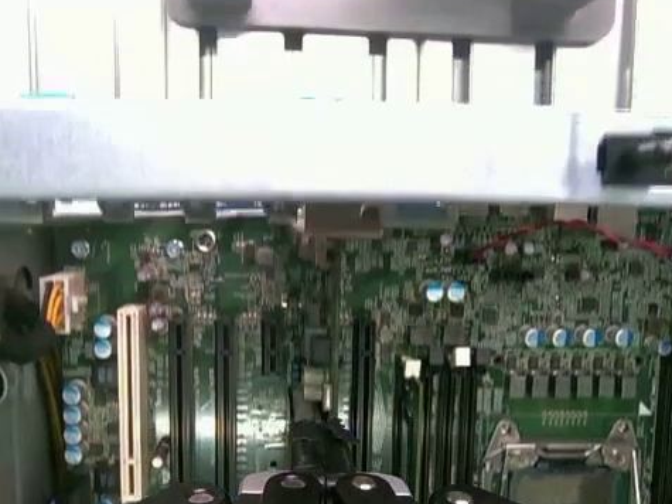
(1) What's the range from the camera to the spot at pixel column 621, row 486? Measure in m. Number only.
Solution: 0.269
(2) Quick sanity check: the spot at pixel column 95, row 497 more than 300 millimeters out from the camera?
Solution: no
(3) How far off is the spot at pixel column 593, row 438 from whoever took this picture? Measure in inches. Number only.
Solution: 10.5
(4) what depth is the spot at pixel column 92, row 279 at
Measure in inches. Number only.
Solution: 9.4
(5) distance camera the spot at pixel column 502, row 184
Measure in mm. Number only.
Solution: 100
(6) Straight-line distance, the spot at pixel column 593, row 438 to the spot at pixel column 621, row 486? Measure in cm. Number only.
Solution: 2.8
